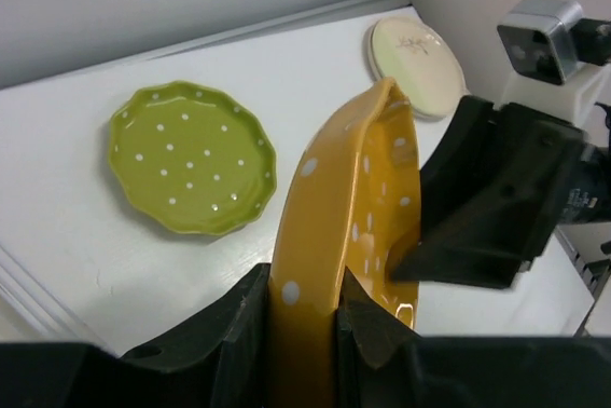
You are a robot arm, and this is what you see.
Query: which way does the orange-yellow dotted plate at x=352, y=207 need to move to get to the green plate at x=192, y=157? left or right?
Result: left
Query: Destination is the orange-yellow dotted plate at x=352, y=207. Moving the green plate at x=192, y=157 there: closer to the camera or farther from the camera?
Result: closer
Query: Quick check: is the green plate at x=192, y=157 less than 42 centimetres wide? (Y/N)
Result: Y
